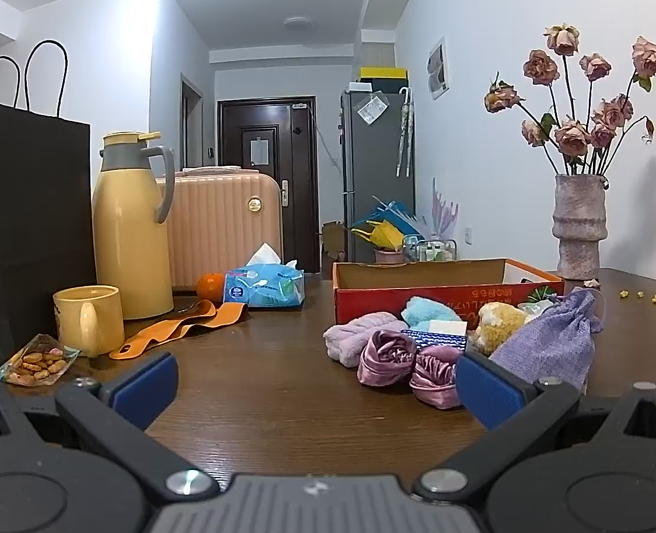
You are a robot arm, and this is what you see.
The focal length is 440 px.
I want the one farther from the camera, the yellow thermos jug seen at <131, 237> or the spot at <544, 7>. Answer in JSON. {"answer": "spot at <544, 7>"}
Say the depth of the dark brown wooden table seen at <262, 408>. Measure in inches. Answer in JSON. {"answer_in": 15.1}
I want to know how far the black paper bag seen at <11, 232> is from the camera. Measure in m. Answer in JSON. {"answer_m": 0.422}
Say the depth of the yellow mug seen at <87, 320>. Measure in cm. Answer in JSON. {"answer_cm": 45.0}
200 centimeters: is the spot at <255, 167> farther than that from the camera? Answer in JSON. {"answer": true}
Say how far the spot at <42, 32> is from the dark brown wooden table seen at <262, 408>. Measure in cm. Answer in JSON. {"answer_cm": 373.2}
